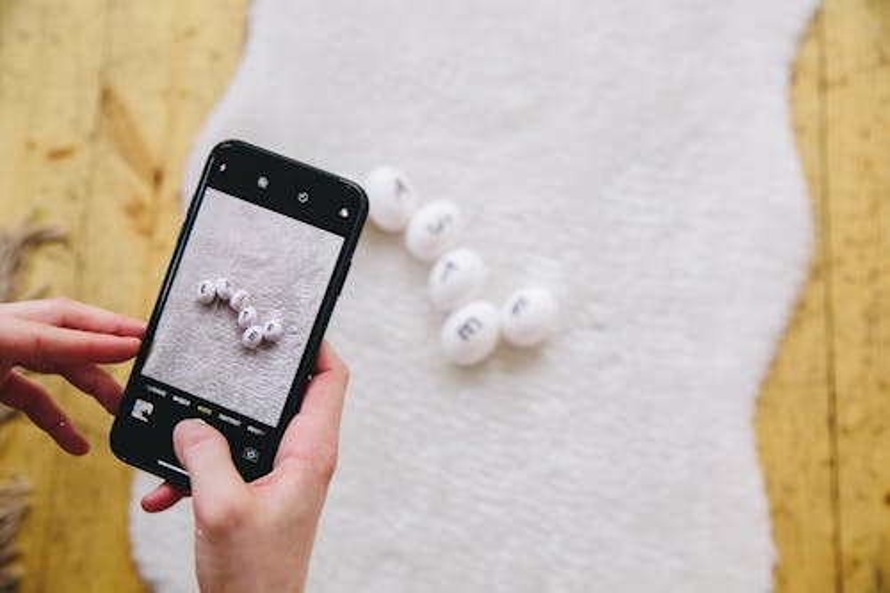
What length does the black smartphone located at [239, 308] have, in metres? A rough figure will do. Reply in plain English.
The maximum extent of the black smartphone located at [239, 308] is roughly 0.14m.
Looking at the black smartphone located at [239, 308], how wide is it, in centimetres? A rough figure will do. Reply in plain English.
To grasp the black smartphone located at [239, 308], the gripper must open about 7cm.
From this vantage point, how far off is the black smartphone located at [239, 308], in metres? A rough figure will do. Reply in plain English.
The camera sees the black smartphone located at [239, 308] at a depth of 0.55m.
